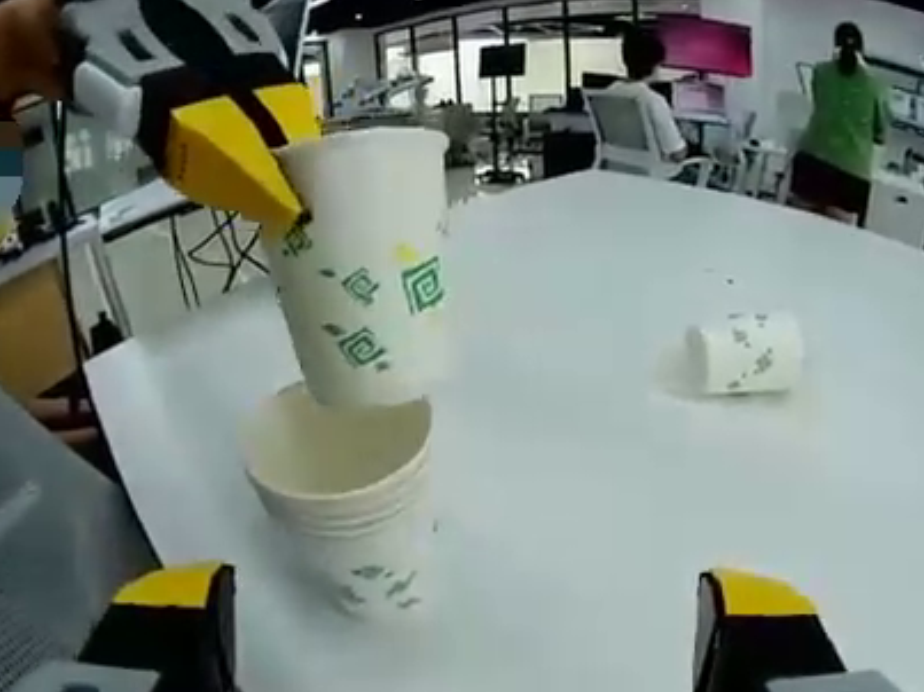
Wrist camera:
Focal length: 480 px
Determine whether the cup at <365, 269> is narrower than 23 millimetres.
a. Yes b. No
b. No
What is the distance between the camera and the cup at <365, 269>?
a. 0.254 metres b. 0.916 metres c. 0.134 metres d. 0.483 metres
c. 0.134 metres
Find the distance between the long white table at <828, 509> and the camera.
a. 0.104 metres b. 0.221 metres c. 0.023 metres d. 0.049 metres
b. 0.221 metres
